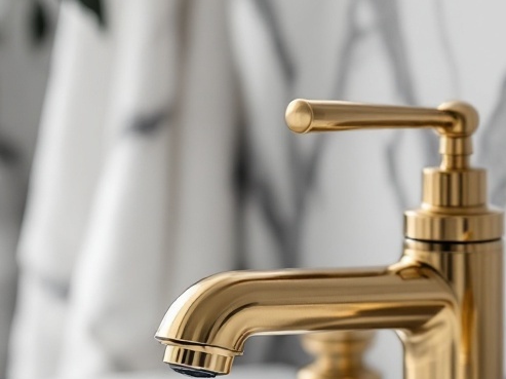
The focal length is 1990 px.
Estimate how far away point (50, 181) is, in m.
1.173
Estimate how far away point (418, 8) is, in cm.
99.0
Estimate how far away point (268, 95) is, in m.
1.143
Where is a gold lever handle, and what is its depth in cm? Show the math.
Location: (380, 117)
Endpoints: (285, 115), (476, 119)
Span in pixels = sqrt((476 - 285)^2 + (119 - 115)^2) = 191 px
True span: about 8.0 cm
Depth = focal length * true span / span in pixels = 1990 * 8.0 / 191 = 83.4 cm
